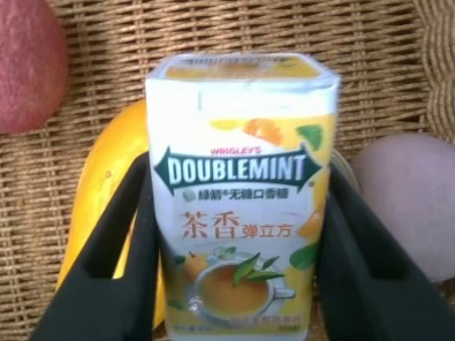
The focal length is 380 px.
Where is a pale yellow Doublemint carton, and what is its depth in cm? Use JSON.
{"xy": [243, 107], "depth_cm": 8.9}
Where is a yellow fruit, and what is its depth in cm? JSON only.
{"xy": [120, 145], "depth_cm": 15.0}
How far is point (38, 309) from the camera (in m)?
0.20
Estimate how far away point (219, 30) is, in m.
0.20
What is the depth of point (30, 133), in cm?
20.1
